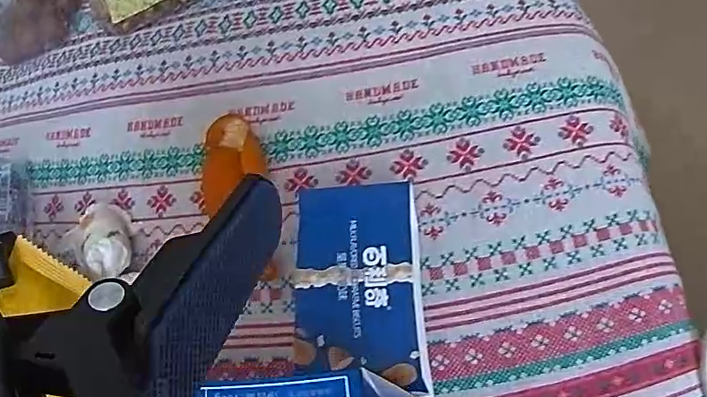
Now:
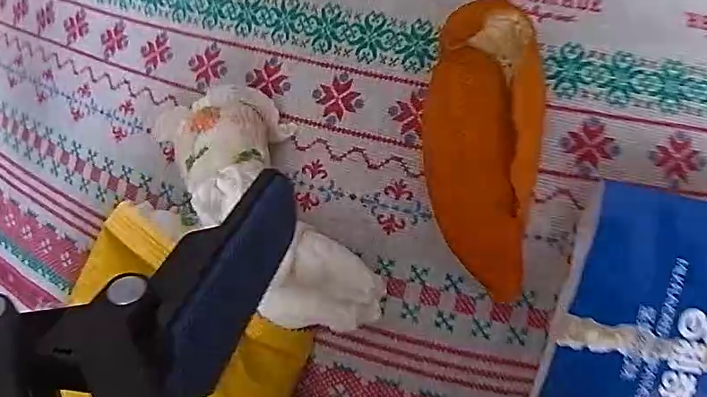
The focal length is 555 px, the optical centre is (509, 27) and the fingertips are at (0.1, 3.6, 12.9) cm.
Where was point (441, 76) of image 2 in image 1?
[207, 166]
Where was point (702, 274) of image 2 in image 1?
[370, 226]
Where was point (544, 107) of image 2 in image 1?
[268, 170]
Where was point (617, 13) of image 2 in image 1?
[303, 106]
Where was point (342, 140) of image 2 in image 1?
[168, 222]
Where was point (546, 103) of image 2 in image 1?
[270, 167]
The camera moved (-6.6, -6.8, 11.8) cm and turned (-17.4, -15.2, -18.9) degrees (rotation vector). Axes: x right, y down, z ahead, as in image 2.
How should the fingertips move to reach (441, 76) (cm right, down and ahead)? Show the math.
In image 1: (207, 166)
Lens distortion: large, but it mostly cancels out here
Without the rotation = (207, 166) rotated by (17.4, 15.2, 18.9) degrees = (378, -80)
Parallax in y = -80 - 76 = -156 px
Pixels from centre = -80 - 27 = -107 px
Depth = (focal length * move down - pixels from centre * move ahead) / parallax = (555 * (-6.8) - (-107) * 11.8) / (-156) = (-3774 - (-1262.6)) / (-156) = -2511.4 / (-156) = 16.1 cm
Right of the camera = (x - centre x) * depth / focal length = (441 - 509) * 16.1 / 555 = -2.0 cm
Down from the camera = (y - centre y) * depth / focal length = (76 - 27) * 16.1 / 555 = 1.4 cm
Offset = (right, down, depth) - fingertips = (-2.0, 1.4, 16.1) - (0.1, 3.6, 12.9) = (-2.1, -2.2, 3.2) cm
Would closing now pinch that exact spot? no
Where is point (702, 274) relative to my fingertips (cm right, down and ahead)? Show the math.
In image 1: (370, 226)
Lens distortion: large, but it mostly cancels out here
Without the rotation = (370, 226) rotated by (17.4, 15.2, 18.9) degrees = (496, 20)
Parallax in y = 20 - 274 = -254 px
Pixels from centre = 20 - 27 = -7 px
Depth = (focal length * move down - pixels from centre * move ahead) / parallax = (555 * (-6.8) - (-7) * 11.8) / (-254) = (-3774 - (-82.6)) / (-254) = -3691.4 / (-254) = 14.5 cm
Right of the camera ~ 5.7 cm
Down from the camera ~ 7.3 cm
Offset = (right, down, depth) - fingertips = (5.7, 7.3, 14.5) - (0.1, 3.6, 12.9) = (5.6, 3.7, 1.6) cm
Would closing now pinch that exact spot? no
